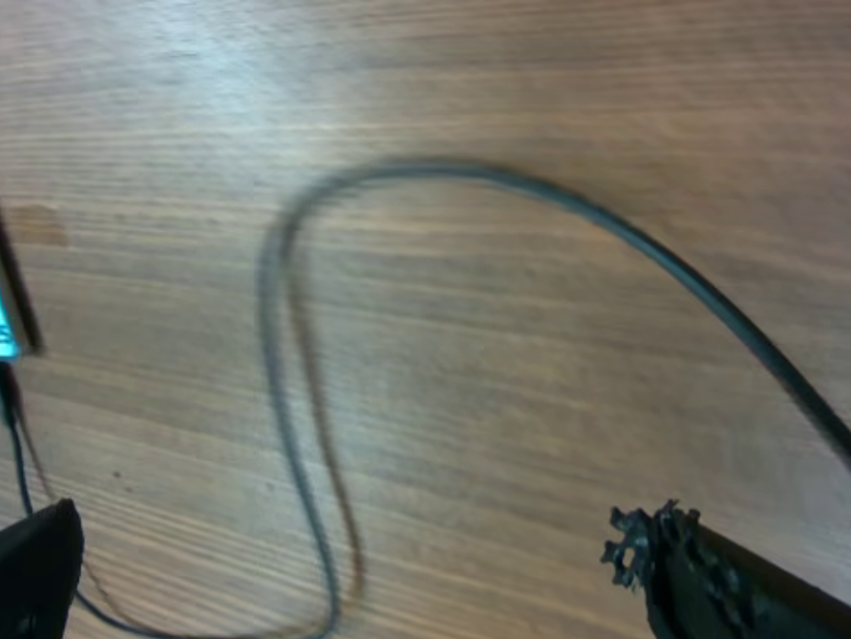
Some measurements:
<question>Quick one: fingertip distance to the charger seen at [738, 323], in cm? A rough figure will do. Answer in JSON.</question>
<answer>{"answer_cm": 11}</answer>
